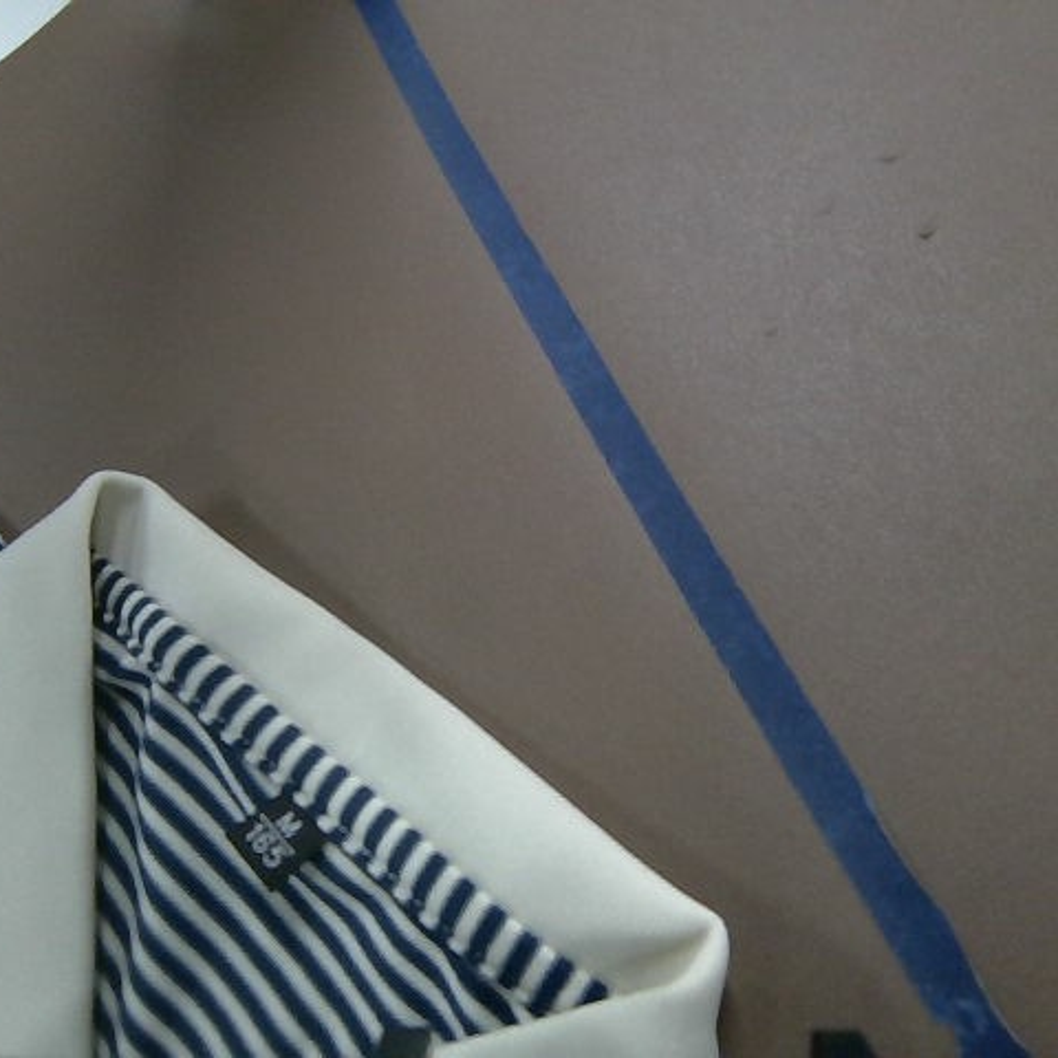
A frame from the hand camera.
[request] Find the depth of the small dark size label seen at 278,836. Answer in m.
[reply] 0.188 m.
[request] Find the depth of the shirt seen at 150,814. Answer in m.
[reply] 0.195 m.
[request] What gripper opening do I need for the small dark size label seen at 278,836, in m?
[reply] 0.013 m.
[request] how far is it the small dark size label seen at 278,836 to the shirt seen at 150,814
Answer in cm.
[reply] 2.7 cm.
